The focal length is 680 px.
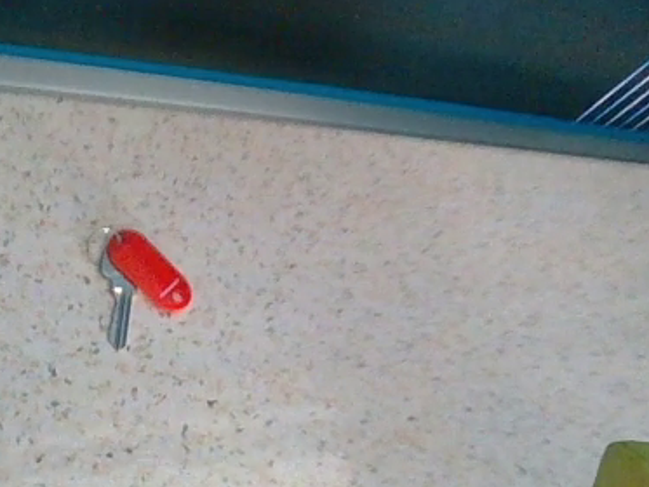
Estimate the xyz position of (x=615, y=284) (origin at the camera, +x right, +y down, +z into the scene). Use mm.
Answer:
(202, 28, 500)

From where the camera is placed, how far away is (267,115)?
0.414 meters

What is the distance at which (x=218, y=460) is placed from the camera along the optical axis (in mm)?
299

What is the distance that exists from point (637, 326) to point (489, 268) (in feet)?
0.411

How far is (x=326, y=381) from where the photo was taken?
346 mm

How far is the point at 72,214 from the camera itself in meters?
0.318

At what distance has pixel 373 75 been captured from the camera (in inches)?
18.69

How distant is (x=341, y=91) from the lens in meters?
0.467

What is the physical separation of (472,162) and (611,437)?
195 millimetres

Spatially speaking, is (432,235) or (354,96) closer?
(432,235)

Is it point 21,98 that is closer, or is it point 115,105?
point 21,98

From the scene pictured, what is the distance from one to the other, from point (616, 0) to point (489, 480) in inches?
12.70

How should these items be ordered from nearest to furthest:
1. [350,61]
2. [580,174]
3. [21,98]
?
[21,98], [350,61], [580,174]

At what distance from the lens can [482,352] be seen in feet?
1.336

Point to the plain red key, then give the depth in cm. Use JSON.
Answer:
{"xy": [148, 272], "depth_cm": 31.8}

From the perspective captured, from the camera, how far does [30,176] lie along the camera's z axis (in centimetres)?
31.6

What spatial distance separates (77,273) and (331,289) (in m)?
0.137

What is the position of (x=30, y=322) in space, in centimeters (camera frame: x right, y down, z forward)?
(-12.8, 3.5, 28.5)
